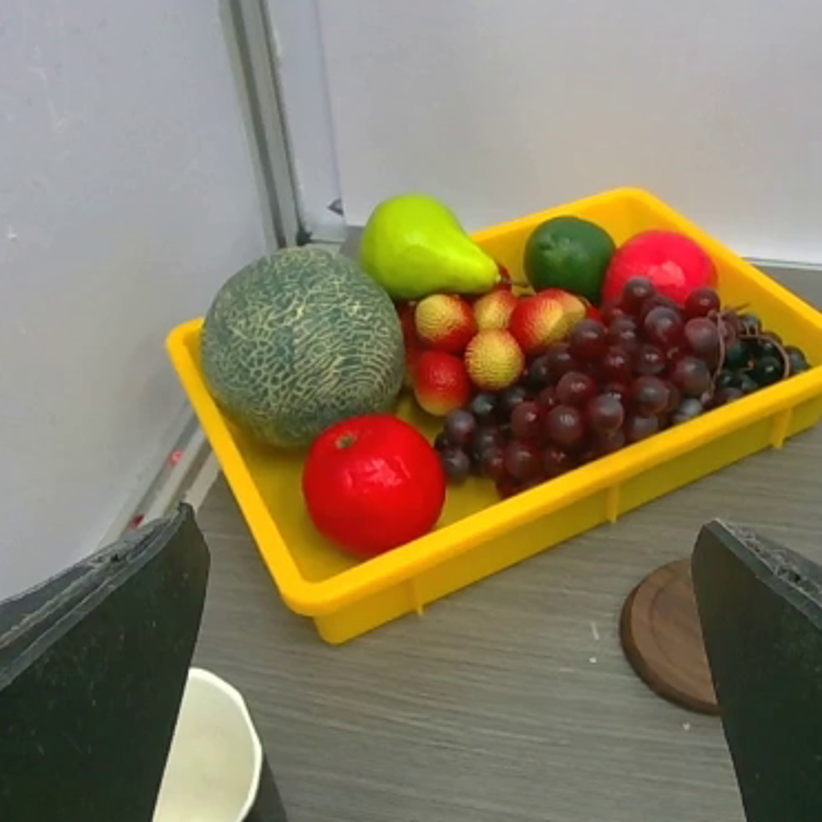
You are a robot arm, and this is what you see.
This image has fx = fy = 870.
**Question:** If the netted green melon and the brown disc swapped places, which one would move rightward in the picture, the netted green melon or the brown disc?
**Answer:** the netted green melon

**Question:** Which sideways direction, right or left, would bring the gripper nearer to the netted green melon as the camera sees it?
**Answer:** left

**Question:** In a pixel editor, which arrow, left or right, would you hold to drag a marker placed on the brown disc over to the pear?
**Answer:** left

